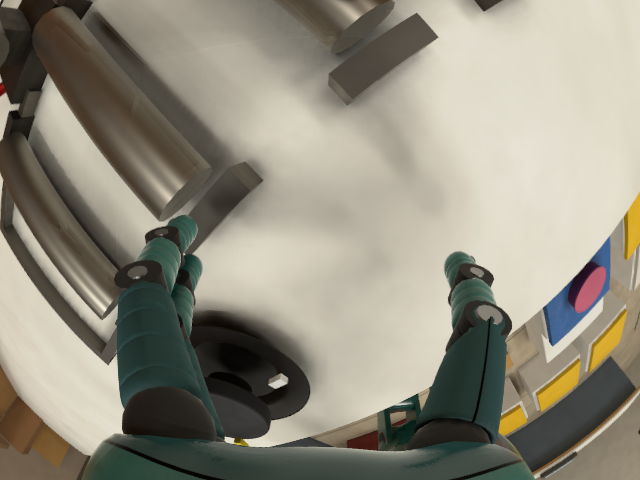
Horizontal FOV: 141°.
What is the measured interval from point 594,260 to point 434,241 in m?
1.155

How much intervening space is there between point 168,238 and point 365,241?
0.475ft

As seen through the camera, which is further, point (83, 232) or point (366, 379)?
point (366, 379)

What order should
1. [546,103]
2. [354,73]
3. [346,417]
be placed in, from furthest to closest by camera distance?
[346,417]
[546,103]
[354,73]

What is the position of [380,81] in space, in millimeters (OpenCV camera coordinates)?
(42, -109, 153)

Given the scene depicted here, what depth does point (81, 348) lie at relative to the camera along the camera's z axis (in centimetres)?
29.3

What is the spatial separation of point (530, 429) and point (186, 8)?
4.763m

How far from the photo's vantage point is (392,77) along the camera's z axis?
0.151 metres

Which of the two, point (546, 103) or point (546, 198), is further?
point (546, 198)

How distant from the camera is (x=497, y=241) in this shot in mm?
198

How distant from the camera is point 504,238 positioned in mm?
196

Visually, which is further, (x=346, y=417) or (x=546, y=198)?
(x=346, y=417)

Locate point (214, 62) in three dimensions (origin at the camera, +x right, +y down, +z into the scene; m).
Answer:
(-0.077, -0.129, 0.147)

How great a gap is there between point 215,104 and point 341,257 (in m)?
0.153

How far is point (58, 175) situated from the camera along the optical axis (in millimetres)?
176

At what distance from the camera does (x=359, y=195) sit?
0.186 meters

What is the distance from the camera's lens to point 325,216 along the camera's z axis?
0.193 meters

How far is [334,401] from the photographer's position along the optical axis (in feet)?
0.952

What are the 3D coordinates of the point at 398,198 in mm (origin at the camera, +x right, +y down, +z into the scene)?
(59, -31, 186)

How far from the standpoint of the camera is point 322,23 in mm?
100

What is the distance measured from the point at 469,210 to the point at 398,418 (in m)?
2.282

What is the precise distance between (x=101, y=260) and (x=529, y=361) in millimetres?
2592

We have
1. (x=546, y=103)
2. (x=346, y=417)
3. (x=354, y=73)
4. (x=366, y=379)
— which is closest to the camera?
(x=354, y=73)
